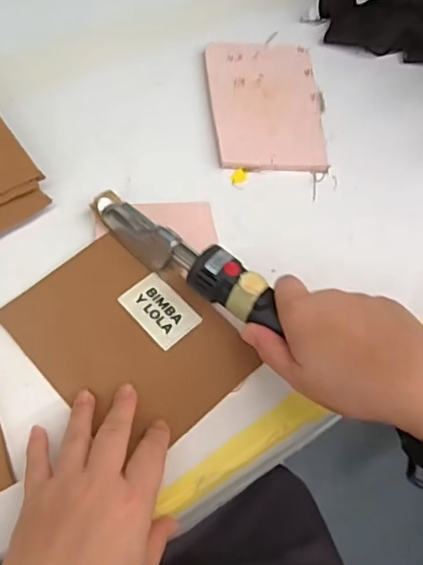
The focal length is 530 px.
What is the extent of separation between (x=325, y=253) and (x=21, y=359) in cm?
27.6

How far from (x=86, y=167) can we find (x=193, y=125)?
121 mm

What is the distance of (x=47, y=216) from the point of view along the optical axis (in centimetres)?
45.0

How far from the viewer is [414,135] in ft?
1.905

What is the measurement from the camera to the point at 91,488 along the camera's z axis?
11.62 inches

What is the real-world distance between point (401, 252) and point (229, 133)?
197mm

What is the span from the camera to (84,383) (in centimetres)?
38.4

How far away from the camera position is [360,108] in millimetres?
585

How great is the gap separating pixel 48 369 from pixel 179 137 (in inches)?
10.57

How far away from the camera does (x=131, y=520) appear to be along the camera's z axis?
28.4cm

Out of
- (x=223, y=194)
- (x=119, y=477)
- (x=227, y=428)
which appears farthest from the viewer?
(x=223, y=194)

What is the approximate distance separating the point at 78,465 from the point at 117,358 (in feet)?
0.323

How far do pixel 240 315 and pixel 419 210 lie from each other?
0.796 feet

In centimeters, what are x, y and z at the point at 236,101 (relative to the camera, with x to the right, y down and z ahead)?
(2.3, -18.6, 55.7)

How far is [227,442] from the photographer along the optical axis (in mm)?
383

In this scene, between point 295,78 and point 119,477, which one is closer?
point 119,477

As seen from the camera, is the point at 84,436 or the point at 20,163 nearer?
the point at 84,436

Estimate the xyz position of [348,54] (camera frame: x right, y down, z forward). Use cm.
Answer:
(15.2, -25.7, 62.9)

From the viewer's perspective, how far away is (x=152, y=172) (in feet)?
1.654

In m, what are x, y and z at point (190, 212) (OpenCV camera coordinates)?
(-0.020, -0.063, 0.481)

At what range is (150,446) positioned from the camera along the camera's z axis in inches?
12.88

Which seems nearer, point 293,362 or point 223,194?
point 293,362

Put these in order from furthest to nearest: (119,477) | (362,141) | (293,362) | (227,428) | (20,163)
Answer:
1. (362,141)
2. (20,163)
3. (227,428)
4. (293,362)
5. (119,477)
